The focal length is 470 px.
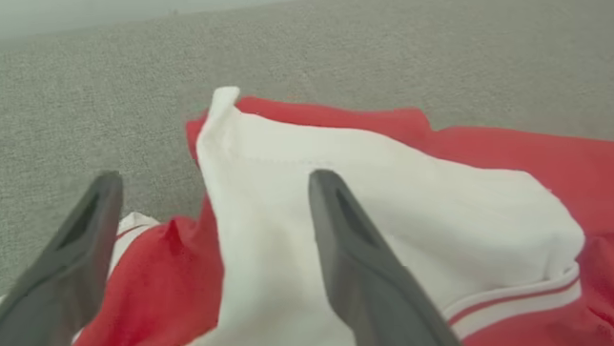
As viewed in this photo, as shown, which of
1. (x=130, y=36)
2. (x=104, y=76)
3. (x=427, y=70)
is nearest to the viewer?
(x=104, y=76)

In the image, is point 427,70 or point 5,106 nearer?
point 5,106

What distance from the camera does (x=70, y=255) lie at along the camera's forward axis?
0.077 metres

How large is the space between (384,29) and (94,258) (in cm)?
34.2

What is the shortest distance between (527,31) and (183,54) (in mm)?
291

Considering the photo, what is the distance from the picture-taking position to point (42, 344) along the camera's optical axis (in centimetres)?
6.3

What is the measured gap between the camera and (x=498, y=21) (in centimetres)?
42.6

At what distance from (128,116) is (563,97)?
30.2cm

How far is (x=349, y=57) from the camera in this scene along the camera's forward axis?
342 mm

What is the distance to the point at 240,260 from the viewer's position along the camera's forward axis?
12.5 centimetres

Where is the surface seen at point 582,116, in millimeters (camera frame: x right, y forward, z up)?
(183, 348, 38)

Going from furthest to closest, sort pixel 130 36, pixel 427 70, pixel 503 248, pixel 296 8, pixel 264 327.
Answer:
1. pixel 296 8
2. pixel 427 70
3. pixel 130 36
4. pixel 503 248
5. pixel 264 327

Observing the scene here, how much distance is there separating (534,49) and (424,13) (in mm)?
89

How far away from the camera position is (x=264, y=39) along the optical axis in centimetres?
34.2

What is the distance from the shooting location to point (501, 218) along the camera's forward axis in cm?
17.2

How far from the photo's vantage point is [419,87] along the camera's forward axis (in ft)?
1.089

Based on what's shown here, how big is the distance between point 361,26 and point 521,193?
0.237 m

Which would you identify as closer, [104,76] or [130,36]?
[104,76]

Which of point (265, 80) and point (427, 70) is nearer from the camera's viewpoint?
point (265, 80)

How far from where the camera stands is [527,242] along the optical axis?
172 millimetres

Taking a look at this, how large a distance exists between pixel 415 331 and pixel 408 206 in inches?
3.58

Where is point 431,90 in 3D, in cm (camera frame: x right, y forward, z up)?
(8.2, 33.2, 5.6)

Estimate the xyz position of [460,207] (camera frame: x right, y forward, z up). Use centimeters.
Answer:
(5.1, 16.8, -1.2)
